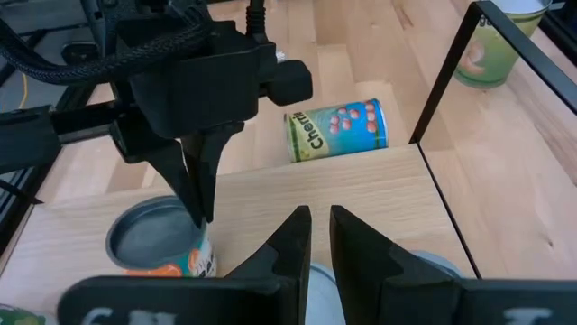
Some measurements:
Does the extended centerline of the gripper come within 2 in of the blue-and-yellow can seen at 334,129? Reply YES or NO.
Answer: YES
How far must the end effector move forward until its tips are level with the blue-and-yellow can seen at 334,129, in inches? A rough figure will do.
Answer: Around 7 in forward.
